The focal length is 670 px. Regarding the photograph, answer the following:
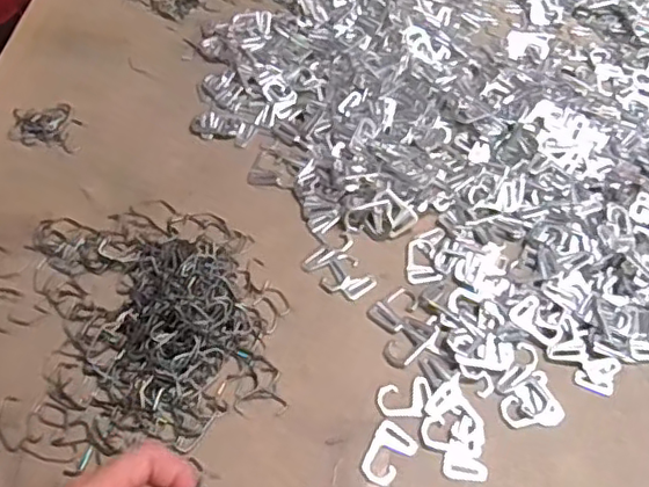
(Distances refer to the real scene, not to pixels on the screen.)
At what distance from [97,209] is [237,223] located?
0.399ft

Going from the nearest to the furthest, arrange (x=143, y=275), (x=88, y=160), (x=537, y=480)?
1. (x=537, y=480)
2. (x=143, y=275)
3. (x=88, y=160)

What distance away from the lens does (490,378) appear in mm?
513

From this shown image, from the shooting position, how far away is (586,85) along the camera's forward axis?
70.2 centimetres

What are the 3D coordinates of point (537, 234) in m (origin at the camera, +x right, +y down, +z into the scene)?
(0.190, -0.008, 0.584)

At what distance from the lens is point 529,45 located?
73.5 cm

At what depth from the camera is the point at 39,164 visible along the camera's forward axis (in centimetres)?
63.3

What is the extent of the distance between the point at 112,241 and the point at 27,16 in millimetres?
344

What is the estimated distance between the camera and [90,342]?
0.53 m

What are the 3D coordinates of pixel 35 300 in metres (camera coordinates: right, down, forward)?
(-0.226, 0.044, 0.549)

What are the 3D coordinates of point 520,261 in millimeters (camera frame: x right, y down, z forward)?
(171, 15, 570)

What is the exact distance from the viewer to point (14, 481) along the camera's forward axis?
18.56 inches

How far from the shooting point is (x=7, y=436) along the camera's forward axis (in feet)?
1.60

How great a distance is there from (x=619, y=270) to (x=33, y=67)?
60.3 cm

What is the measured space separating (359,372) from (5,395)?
10.08 inches

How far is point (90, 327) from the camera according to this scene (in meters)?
0.53

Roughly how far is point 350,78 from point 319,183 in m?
0.14

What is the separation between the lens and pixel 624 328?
52.8 cm

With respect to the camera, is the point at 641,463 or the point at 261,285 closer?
the point at 641,463

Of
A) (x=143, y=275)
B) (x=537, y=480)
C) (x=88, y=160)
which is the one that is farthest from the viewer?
(x=88, y=160)

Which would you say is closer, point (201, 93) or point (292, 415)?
point (292, 415)

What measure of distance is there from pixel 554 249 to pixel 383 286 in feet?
0.51
